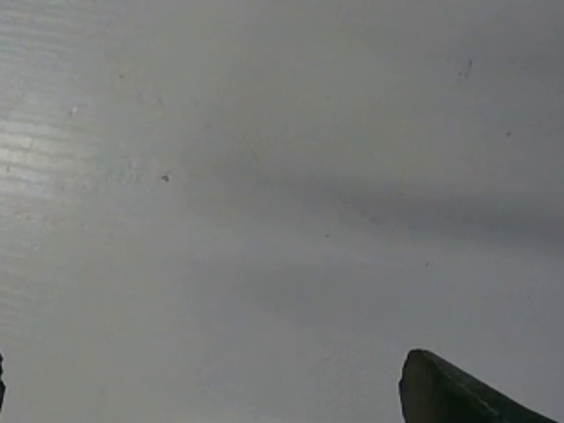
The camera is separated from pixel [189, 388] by 24.9 cm.
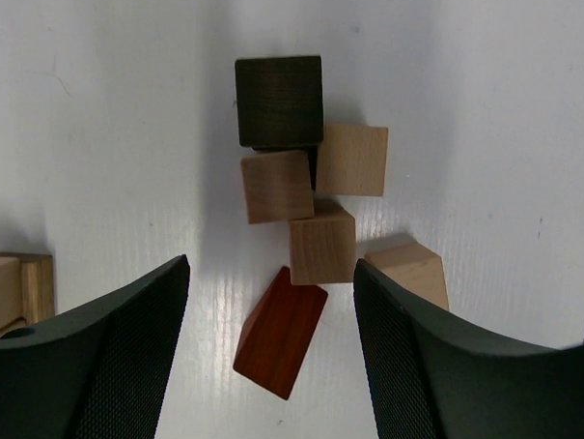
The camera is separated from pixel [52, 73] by 18.2 cm.
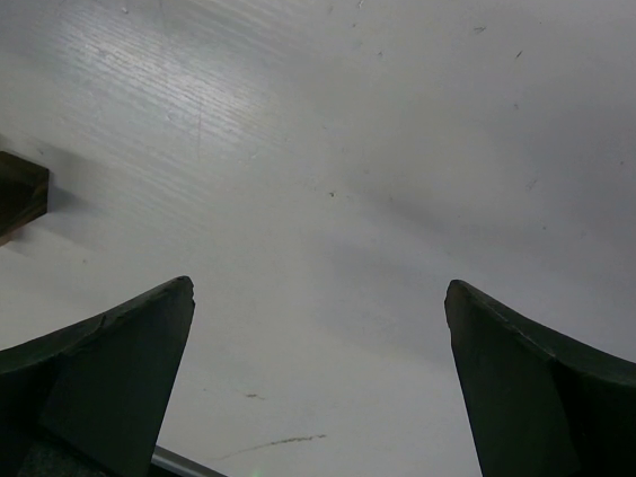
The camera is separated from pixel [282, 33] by 19.7 cm.
